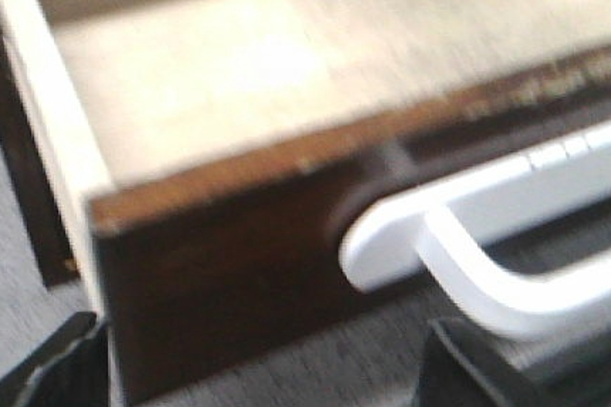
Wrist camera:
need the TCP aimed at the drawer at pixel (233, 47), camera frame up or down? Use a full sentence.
In the camera picture, the jaws need to travel toward the drawer by going up.

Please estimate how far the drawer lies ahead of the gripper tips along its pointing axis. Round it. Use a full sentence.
The forward distance from the fingertips along the gripper's pointing direction to the drawer is 17 centimetres.

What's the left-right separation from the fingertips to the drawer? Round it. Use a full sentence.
Measured sideways from the fingers, the position of the drawer is 1 centimetre left.

